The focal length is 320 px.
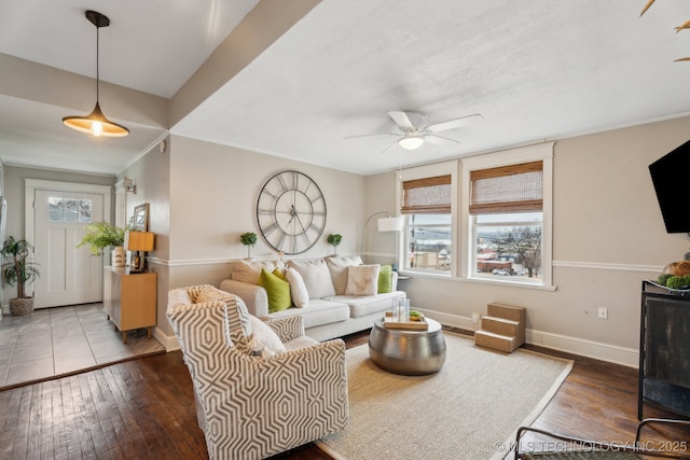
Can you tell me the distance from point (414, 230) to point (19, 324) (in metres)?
5.85

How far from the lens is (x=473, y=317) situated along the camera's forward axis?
4293 mm

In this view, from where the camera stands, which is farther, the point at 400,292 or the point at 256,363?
the point at 400,292

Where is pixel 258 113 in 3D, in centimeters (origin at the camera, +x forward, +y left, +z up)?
(308, 84, 113)

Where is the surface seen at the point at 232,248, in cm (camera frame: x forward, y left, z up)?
(409, 145, -24)

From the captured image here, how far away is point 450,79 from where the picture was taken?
2.41m

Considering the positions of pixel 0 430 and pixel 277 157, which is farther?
pixel 277 157

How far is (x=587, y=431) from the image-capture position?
2137 mm

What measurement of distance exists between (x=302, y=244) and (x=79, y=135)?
119 inches

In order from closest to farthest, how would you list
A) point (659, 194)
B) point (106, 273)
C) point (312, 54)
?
point (312, 54), point (659, 194), point (106, 273)

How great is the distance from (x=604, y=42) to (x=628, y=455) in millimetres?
2199

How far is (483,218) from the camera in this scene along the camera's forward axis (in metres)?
4.38

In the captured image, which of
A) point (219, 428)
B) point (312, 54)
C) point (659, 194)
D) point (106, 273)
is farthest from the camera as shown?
point (106, 273)

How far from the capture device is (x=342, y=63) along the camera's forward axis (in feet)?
7.13

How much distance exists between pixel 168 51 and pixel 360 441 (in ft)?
10.6

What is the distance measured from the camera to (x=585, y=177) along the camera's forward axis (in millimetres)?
3496

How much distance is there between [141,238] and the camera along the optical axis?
3.81m

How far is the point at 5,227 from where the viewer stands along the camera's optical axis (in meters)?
5.06

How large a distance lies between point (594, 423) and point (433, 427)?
1.14 meters

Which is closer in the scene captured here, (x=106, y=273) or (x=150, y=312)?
(x=150, y=312)

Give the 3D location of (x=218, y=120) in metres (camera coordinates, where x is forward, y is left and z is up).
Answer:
(3.22, 1.28, 1.11)

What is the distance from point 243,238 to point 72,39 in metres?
2.41

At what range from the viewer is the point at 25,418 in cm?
225
